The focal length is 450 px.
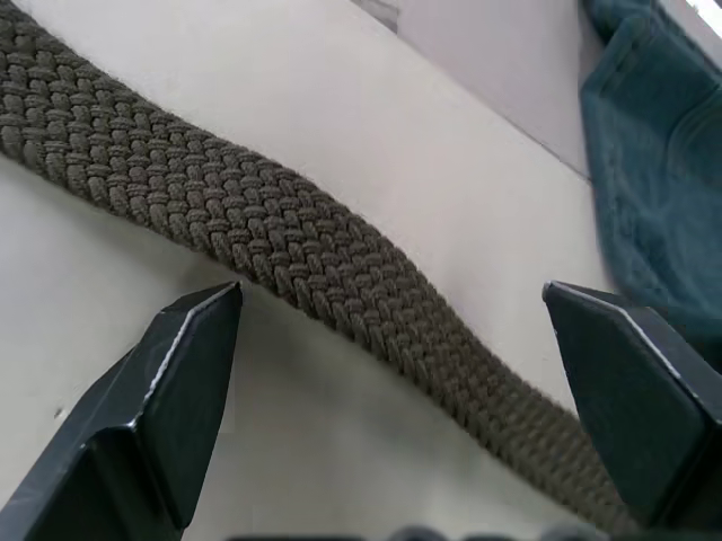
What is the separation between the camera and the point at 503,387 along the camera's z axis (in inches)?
4.45

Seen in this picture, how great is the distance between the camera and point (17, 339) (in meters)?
0.08

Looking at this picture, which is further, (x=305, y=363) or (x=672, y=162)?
(x=672, y=162)

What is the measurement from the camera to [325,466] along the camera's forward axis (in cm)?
9.7

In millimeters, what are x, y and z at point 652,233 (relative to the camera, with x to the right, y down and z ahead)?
(138, -17, 210)

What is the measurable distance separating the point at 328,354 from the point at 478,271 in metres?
0.06

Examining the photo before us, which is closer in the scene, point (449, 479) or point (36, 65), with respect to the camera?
point (36, 65)

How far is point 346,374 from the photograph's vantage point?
107mm

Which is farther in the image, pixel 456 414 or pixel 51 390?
pixel 456 414

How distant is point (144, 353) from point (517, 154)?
0.16m

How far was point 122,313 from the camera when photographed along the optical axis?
0.09 meters

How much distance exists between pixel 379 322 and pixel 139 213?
54mm

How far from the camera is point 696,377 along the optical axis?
61 mm

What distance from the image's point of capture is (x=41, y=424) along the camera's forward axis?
0.08m

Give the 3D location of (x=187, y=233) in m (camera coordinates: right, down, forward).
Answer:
(-0.036, -0.007, 0.090)

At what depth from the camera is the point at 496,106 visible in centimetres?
18.7

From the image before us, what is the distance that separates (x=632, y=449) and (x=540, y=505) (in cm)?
6.1

